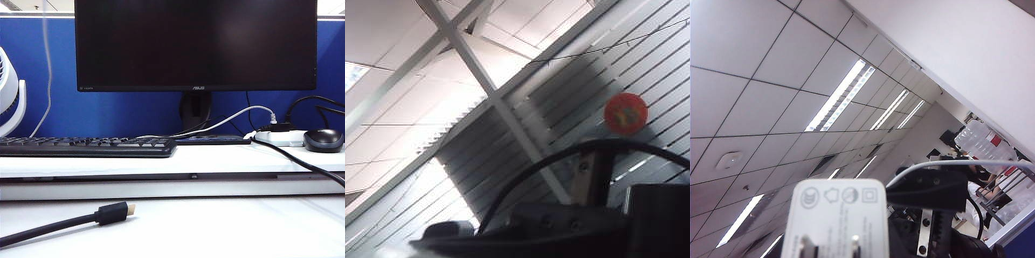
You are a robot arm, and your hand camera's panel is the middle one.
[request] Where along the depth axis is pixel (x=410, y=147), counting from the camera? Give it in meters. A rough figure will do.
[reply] 3.65
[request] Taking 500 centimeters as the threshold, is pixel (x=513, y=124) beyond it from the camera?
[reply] no
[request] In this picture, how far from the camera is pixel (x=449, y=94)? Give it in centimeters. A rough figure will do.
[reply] 330
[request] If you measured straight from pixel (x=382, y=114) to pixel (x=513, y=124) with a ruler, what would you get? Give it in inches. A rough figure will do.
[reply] 50
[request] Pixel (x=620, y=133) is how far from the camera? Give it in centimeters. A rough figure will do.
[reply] 184
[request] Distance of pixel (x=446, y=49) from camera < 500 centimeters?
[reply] yes
